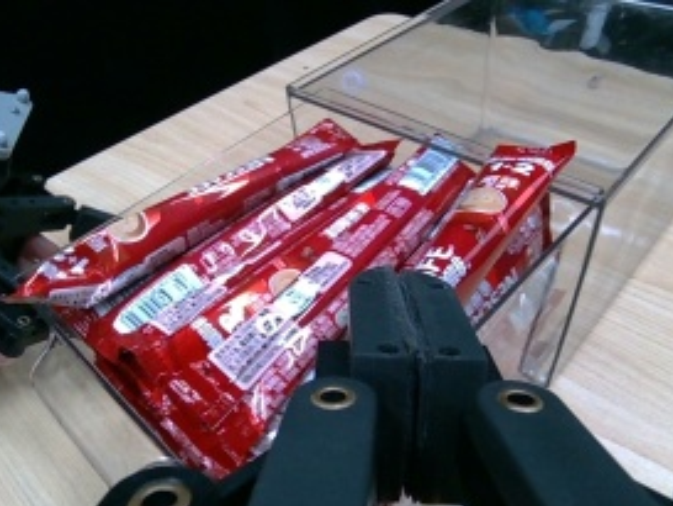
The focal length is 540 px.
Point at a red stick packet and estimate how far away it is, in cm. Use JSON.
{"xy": [129, 248], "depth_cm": 18.6}
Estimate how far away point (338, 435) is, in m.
0.066
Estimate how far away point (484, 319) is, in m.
0.163
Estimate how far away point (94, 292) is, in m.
0.180
